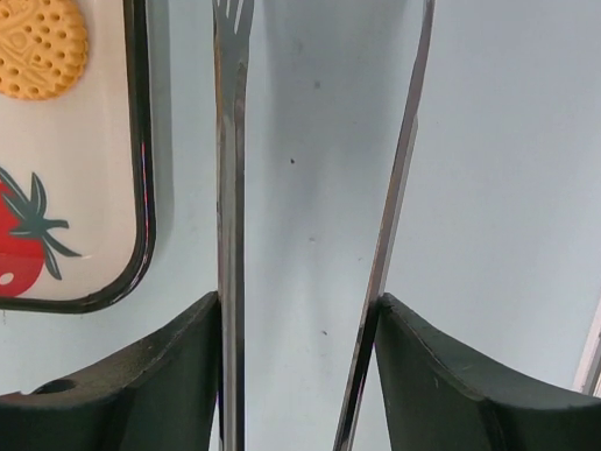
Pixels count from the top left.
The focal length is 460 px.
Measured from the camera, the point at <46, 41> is 173 millimeters away.
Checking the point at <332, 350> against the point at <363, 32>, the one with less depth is the point at <363, 32>.
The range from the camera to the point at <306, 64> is 187 millimeters.
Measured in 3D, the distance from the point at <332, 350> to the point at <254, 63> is 140 millimeters.
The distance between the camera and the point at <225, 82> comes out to 189 millimeters.
